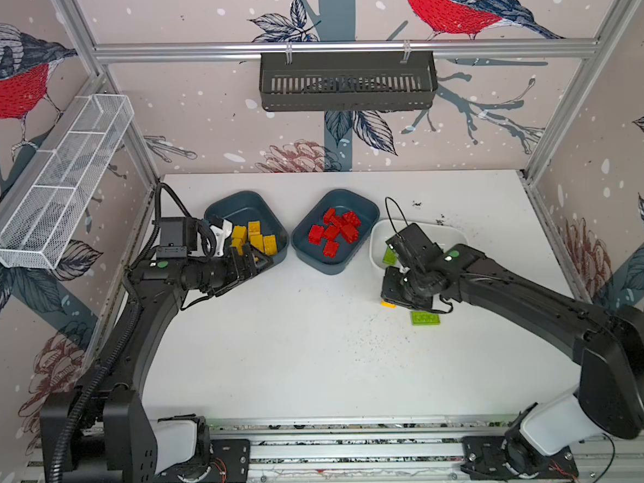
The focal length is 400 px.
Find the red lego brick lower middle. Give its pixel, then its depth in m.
(349, 217), 1.112 m
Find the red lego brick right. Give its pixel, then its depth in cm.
(349, 230), 107.8 cm
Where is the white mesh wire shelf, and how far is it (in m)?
(63, 178), 0.810 m
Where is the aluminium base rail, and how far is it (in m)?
(413, 463), 0.754 m
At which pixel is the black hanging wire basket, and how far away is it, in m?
(289, 81), 0.974 m
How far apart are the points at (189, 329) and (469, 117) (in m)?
0.944
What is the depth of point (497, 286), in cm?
55.2
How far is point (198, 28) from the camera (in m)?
0.940
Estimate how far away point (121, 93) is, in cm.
106.5
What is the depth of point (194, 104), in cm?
110.9
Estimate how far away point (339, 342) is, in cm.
90.5
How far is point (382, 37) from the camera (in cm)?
97.6
